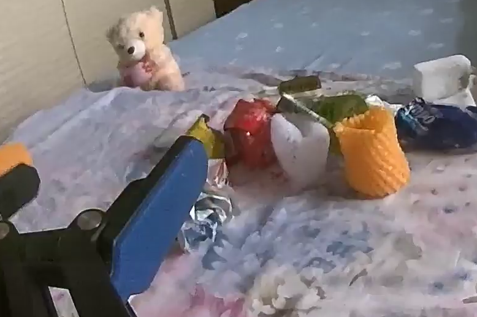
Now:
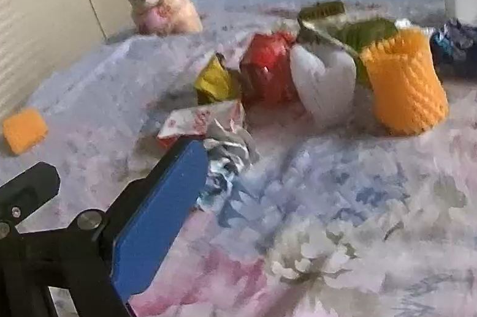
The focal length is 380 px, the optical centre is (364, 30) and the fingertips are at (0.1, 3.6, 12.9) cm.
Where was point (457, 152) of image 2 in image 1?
[416, 214]
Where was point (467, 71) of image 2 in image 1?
[428, 144]
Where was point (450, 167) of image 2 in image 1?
[410, 227]
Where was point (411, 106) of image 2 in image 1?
[376, 174]
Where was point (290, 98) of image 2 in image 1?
[269, 161]
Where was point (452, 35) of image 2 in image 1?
[416, 112]
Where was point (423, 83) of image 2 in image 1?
[387, 154]
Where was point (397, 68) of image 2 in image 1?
[365, 141]
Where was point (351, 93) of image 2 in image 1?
[324, 160]
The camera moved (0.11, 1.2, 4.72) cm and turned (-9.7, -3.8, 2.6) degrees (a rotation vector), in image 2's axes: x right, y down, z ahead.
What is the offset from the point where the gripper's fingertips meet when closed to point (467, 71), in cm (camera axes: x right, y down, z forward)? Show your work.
Same point in image 1: (428, 144)
Lens distortion: too large to triangulate
Depth by eye ≈ 35.3 cm
Right of the camera ≈ 9.9 cm
Down from the camera ≈ 3.9 cm
From the fingertips = (right, down, depth) − fingertips = (9.9, 3.9, 35.3) − (0.1, 3.6, 12.9) = (9.8, 0.3, 22.4) cm
If I closed now, would that point be between the fingertips? no
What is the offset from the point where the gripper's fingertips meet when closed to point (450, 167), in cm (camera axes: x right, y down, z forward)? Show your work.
Same point in image 1: (410, 227)
Lens distortion: too large to triangulate
Depth by eye ≈ 26.5 cm
Right of the camera ≈ 6.5 cm
Down from the camera ≈ 10.3 cm
From the fingertips = (right, down, depth) − fingertips = (6.5, 10.3, 26.5) − (0.1, 3.6, 12.9) = (6.4, 6.7, 13.6) cm
If I closed now, would that point be between the fingertips? no
